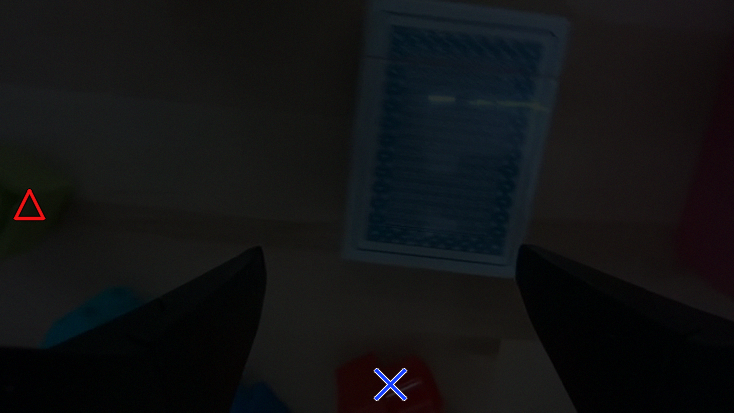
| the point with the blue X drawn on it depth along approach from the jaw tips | 1.7 cm. |
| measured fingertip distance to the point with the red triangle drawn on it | 13.6 cm. |
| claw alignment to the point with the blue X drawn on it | Left 0.1 cm / down 6.2 cm. |
